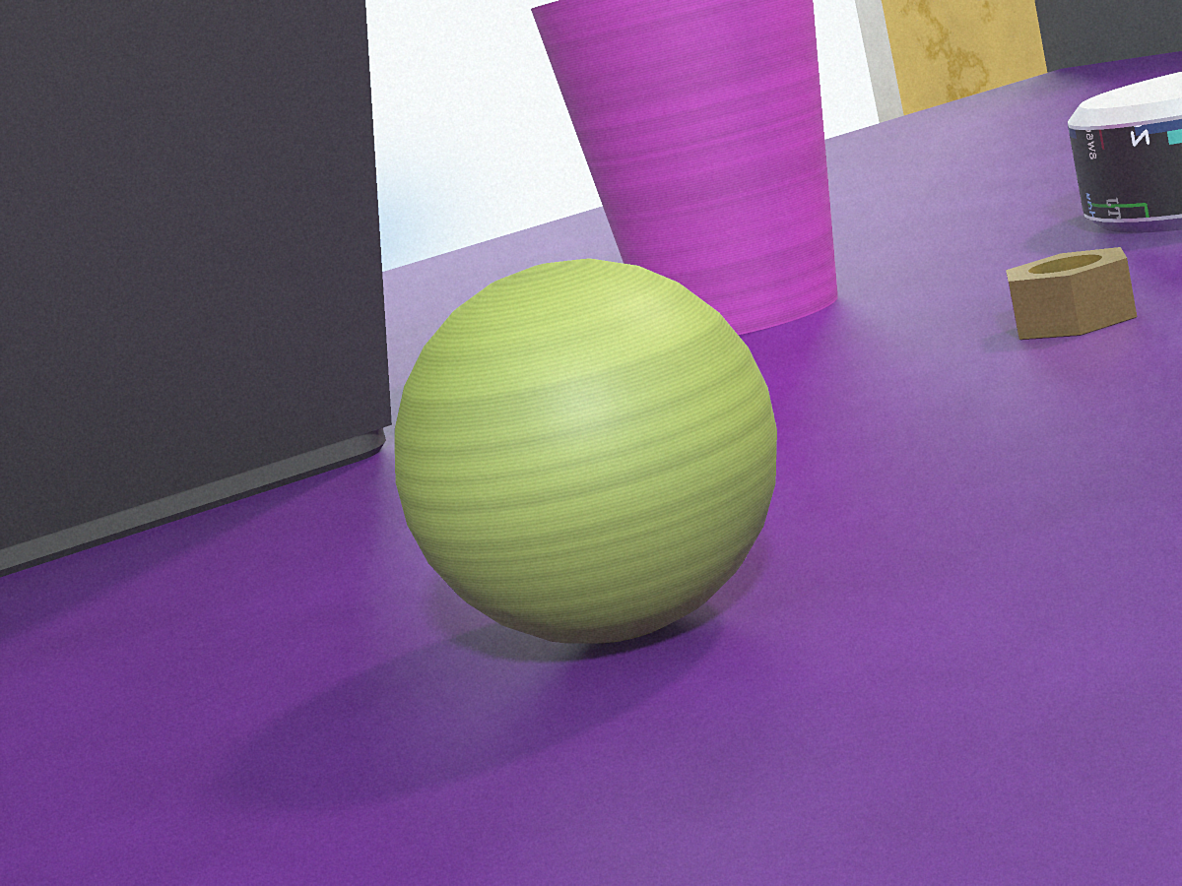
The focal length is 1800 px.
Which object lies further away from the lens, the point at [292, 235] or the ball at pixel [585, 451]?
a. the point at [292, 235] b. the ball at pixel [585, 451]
a. the point at [292, 235]
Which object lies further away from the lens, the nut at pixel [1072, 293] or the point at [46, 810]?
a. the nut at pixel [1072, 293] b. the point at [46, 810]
a. the nut at pixel [1072, 293]
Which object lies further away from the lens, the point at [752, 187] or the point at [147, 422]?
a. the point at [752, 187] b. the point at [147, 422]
a. the point at [752, 187]
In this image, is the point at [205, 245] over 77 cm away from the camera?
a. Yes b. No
b. No
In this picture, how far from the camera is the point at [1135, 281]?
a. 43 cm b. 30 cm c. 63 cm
a. 43 cm
